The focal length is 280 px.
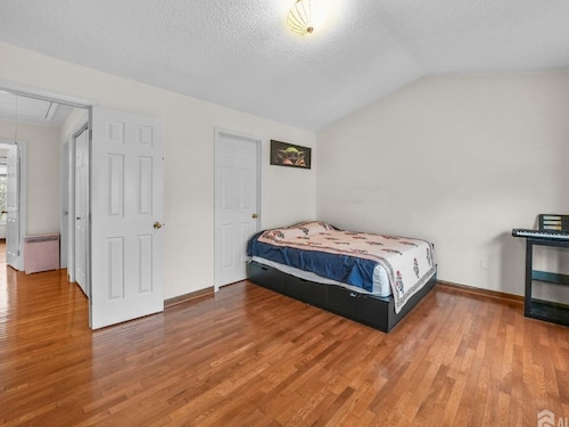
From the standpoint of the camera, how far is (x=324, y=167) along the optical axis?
4930mm

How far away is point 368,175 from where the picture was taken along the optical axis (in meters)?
4.37

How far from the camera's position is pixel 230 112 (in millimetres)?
3630

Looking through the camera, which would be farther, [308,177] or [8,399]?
[308,177]

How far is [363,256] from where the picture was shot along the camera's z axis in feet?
8.99

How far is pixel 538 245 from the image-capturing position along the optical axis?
2.93m

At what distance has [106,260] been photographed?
8.80ft

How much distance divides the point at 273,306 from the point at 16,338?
2.25 meters

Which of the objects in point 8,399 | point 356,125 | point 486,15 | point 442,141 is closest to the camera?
point 8,399

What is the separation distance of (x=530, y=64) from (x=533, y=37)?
0.64 meters

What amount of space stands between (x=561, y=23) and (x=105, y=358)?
4439 millimetres

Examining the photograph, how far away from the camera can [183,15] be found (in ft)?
6.97

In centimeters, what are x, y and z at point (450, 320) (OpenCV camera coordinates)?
(167, 106, 279)

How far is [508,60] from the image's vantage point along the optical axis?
2.85 m

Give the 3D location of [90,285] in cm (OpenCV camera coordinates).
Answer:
(-177, 65, 265)

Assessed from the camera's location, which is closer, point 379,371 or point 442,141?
point 379,371

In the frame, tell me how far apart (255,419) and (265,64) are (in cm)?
301

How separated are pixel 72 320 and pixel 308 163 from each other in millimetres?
3771

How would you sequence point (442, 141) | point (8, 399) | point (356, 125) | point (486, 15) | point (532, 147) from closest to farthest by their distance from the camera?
point (8, 399), point (486, 15), point (532, 147), point (442, 141), point (356, 125)

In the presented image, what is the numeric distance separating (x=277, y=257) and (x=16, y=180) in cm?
443

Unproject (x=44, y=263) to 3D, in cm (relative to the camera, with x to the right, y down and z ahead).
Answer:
(-377, 77, 458)

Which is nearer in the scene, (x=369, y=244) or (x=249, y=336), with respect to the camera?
(x=249, y=336)

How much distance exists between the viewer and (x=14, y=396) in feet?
5.89
